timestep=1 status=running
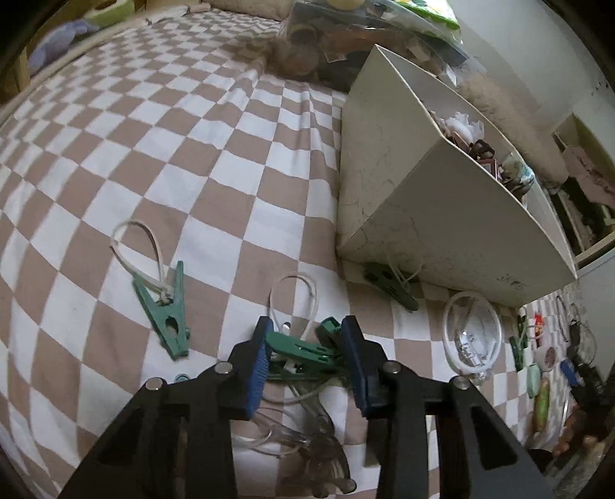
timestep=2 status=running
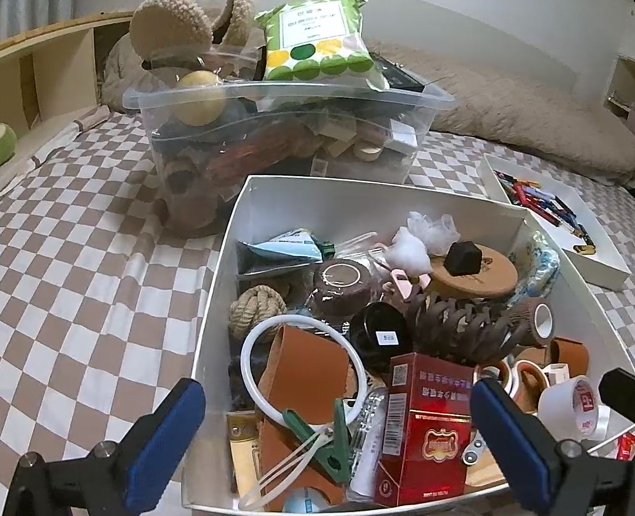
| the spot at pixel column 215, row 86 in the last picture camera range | 25 cm |
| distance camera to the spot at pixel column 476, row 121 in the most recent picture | 76 cm |
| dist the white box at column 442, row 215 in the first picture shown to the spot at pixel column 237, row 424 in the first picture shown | 17 cm |
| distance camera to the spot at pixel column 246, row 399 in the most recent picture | 20 cm |
